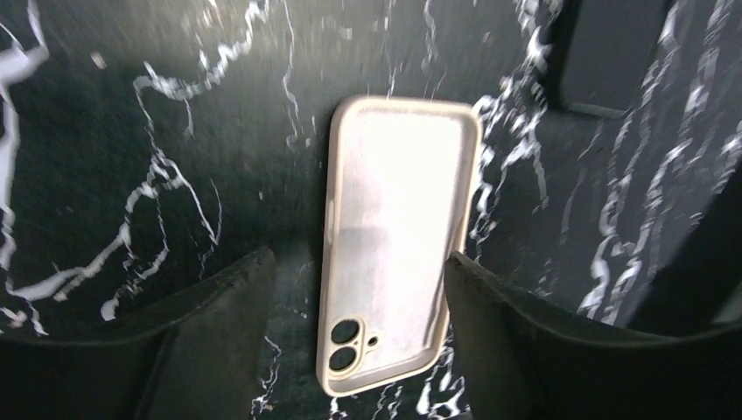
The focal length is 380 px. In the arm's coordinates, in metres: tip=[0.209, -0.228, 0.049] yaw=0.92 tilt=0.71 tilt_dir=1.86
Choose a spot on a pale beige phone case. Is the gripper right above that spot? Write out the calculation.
Pale beige phone case: pixel (402, 140)
Going straight down, the gripper lands at: (330, 234)
Error right in the image ≈ 0.037 m
Error up in the image ≈ 0.041 m
Image right, in the arm's axes = (cos(yaw), sin(yaw)) = (cos(0.92), sin(0.92)) = (0.606, 0.796)
Image up, in the arm's axes = (-sin(yaw), cos(yaw)) = (-0.796, 0.606)
Move = error right × image right + error up × image up = 0.037 × (0.606, 0.796) + 0.041 × (-0.796, 0.606) = (-0.010, 0.054) m
Target = tip + move = (0.209, -0.228) + (-0.010, 0.054) = (0.199, -0.174) m
Distance to move = √((-0.010)² + 0.054²) = 0.055 m
Lined up (within 0.02 m)? 0.055 ≥ 0.02, so no
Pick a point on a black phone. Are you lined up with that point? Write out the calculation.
Black phone: pixel (604, 37)
Going straight down, the gripper lands at: (330, 234)
Error right in the image ≈ 0.152 m
Error up in the image ≈ 0.091 m
Image right, in the arm's axes = (cos(yaw), sin(yaw)) = (cos(0.92), sin(0.92)) = (0.606, 0.796)
Image up, in the arm's axes = (-sin(yaw), cos(yaw)) = (-0.796, 0.606)
Move = error right × image right + error up × image up = 0.152 × (0.606, 0.796) + 0.091 × (-0.796, 0.606) = (0.020, 0.176) m
Target = tip + move = (0.209, -0.228) + (0.020, 0.176) = (0.229, -0.052) m
Distance to move = √(0.020² + 0.176²) = 0.177 m
Lined up (within 0.02 m)? 0.177 ≥ 0.02, so no
